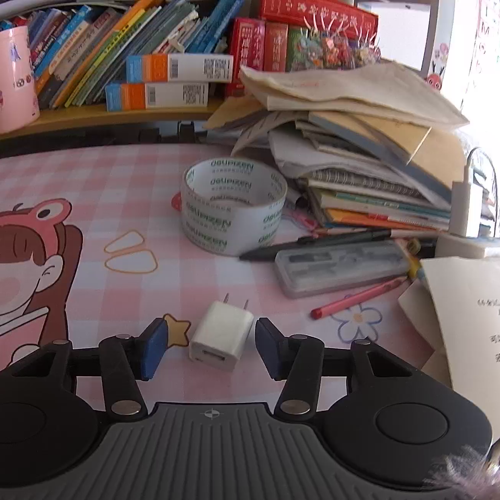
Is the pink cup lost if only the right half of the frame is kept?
Yes.
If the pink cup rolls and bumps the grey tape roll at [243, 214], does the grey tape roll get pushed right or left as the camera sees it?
Right.
